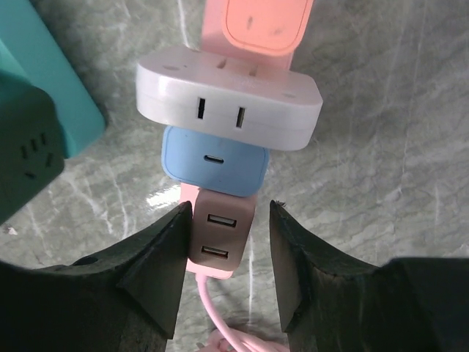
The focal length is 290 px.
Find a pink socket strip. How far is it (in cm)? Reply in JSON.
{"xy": [212, 35], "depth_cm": 13.4}
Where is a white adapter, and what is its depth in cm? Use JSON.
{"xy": [226, 100], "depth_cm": 9.3}
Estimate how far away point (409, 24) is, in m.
0.14
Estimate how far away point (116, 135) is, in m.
0.20
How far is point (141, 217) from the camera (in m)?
0.22
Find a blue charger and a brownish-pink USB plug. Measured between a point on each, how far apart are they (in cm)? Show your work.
Blue charger: pixel (215, 160), depth ~ 11.8 cm
Brownish-pink USB plug: pixel (220, 234), depth ~ 12.9 cm
Gap across the image ~ 3.2 cm
Depth gap = 12.9 - 11.8 = 1.1 cm
Total distance = sqrt(gap across the image**2 + depth gap**2) = sqrt(3.2**2 + 1.1**2) = 3.4 cm
